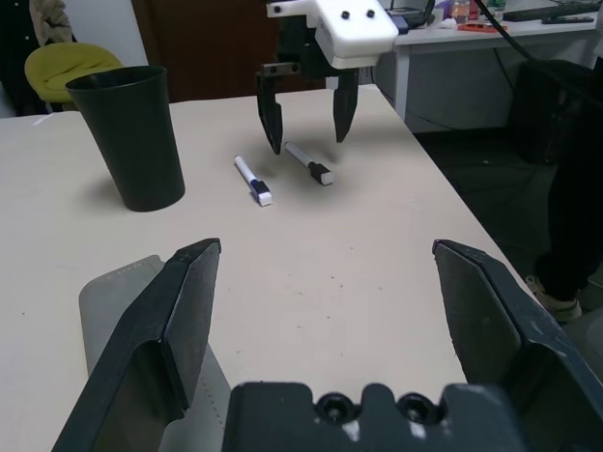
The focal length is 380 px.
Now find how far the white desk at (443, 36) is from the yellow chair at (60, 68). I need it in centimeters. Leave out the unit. 143.2
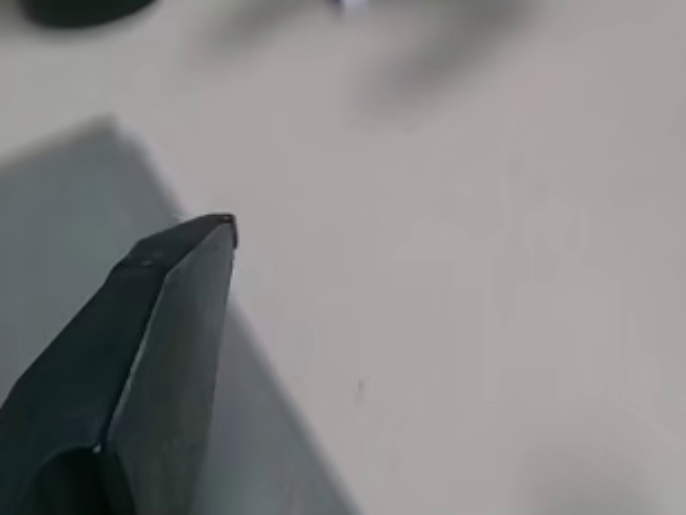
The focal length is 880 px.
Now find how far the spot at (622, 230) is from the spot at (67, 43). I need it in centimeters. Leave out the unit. 23.9
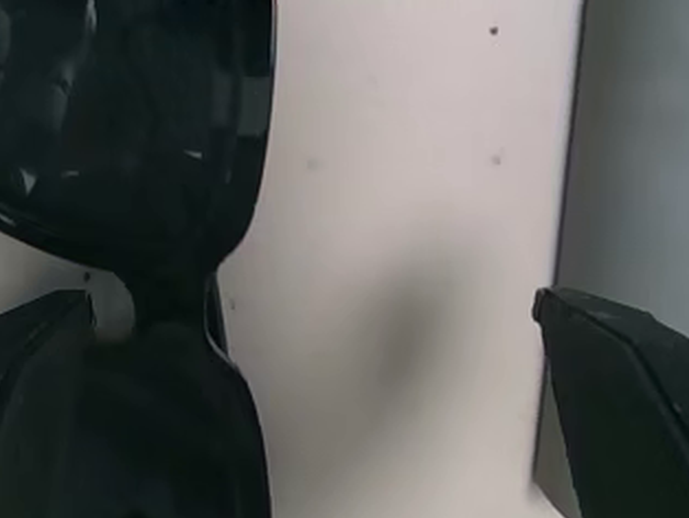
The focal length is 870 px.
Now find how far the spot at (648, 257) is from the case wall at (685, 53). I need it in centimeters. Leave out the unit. 4.0
